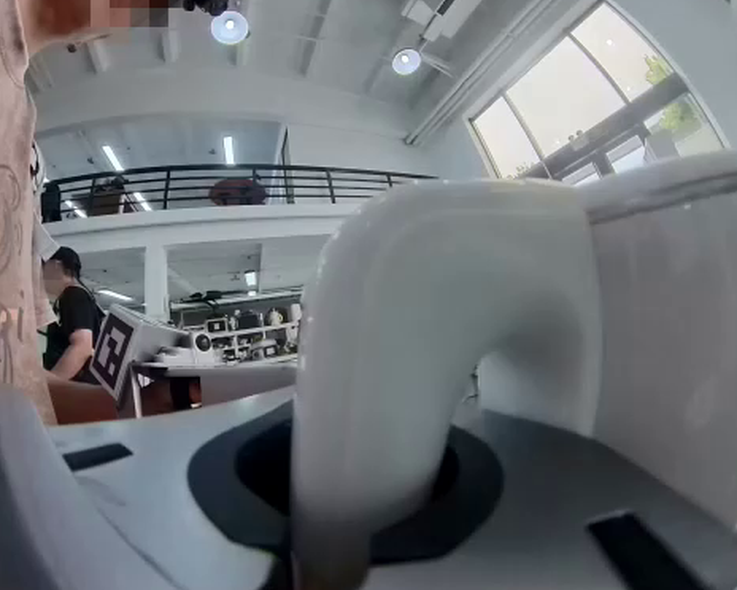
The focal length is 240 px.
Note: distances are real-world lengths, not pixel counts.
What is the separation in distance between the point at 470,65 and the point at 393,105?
71.81 inches

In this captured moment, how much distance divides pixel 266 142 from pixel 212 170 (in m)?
1.319

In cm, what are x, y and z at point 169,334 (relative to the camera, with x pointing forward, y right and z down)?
(16.1, -15.9, 3.8)

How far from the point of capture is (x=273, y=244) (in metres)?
3.186

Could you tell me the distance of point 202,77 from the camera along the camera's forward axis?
253.9 cm

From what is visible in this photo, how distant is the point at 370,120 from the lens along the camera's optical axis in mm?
3813

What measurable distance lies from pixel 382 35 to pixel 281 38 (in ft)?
5.481

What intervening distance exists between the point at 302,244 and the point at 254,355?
1694 mm

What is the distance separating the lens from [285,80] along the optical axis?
10.288ft

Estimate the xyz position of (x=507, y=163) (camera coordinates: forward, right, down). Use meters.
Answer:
(3.328, 2.366, -2.113)

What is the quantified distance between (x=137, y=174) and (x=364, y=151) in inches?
147.35

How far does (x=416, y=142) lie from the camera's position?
4145 millimetres

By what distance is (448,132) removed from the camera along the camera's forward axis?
3780 millimetres

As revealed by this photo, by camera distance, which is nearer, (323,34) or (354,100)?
(323,34)

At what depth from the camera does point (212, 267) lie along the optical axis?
11.778 feet

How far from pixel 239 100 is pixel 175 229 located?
2495 mm

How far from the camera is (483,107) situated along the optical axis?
10.607 ft

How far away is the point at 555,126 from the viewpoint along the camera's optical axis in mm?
2451

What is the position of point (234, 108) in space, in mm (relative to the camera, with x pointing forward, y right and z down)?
(2858, -2206, -2981)

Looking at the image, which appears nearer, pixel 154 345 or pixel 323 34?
pixel 154 345
